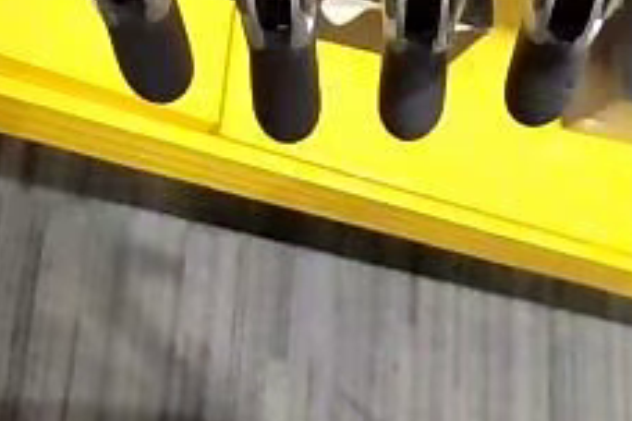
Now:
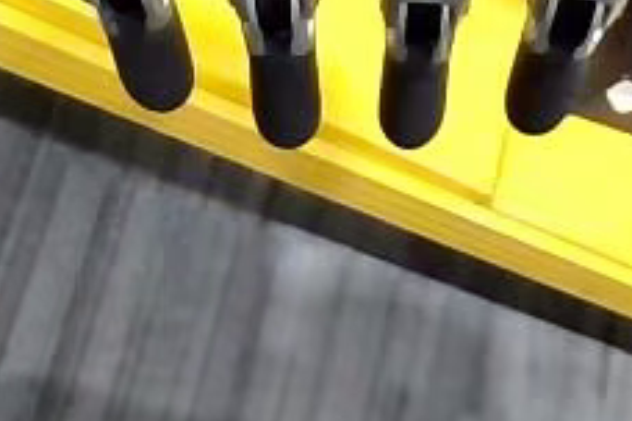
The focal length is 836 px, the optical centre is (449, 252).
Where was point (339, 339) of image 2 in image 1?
[127, 302]
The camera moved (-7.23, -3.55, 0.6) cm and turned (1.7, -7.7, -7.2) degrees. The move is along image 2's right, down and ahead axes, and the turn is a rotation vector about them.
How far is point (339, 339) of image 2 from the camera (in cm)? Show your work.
In image 1: (127, 302)
Lens distortion: small
Without the rotation = (127, 302) rotated by (-1.7, 7.7, 7.2) degrees = (245, 292)
Disparity in x = 245 - 339 = -94 px
Pixels from centre = 245 - 449 = -204 px
Depth = (focal length * move right - pixels from centre * move ahead) / disparity = (836 * (-7.23) - (-204) * 0.6) / (-94) = (-6044.28 - (-122.4)) / (-94) = -5921.88 / (-94) = 63.0 cm
